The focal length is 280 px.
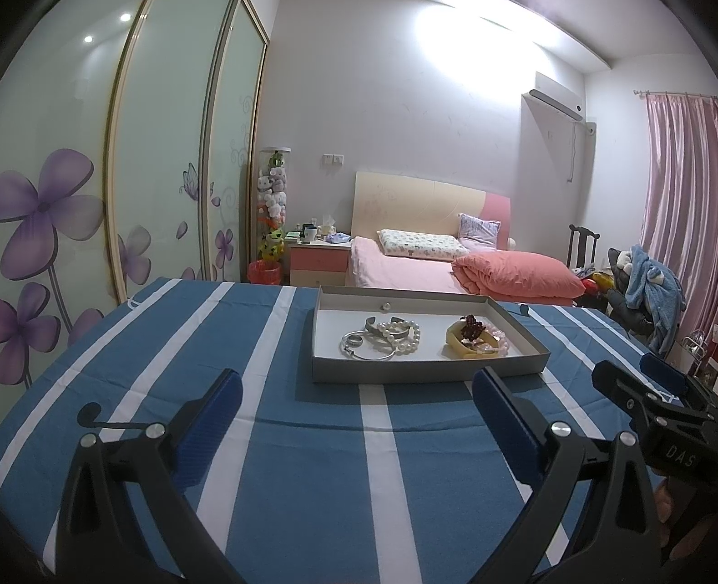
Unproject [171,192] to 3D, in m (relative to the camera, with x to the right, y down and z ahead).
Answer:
(-0.852, -0.456, 1.003)

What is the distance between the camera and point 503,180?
2.24 meters

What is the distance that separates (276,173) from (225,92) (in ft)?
2.53

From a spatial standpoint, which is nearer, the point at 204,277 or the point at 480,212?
the point at 204,277

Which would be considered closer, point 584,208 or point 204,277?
point 204,277

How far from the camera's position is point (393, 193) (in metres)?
2.17

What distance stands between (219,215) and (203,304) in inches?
55.41

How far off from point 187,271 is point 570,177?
11.758 feet

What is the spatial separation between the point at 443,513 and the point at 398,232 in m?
2.13

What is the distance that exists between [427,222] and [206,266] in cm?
172.9

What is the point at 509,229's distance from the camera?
2.41 metres

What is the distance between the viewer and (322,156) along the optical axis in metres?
2.07

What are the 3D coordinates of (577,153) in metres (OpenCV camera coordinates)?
(2.462, -1.571, 2.137)

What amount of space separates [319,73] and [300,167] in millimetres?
874

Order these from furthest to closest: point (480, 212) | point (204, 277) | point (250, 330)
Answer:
point (480, 212)
point (204, 277)
point (250, 330)

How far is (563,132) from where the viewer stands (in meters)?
2.05

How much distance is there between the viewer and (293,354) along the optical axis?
336mm

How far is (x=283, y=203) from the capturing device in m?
2.04

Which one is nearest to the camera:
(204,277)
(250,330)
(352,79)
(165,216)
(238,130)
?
(250,330)

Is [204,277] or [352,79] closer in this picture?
[204,277]

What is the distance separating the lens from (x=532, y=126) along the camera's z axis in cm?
203.6

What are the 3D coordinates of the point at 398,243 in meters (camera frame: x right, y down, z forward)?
(0.275, -0.335, 1.924)

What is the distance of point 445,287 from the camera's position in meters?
1.50
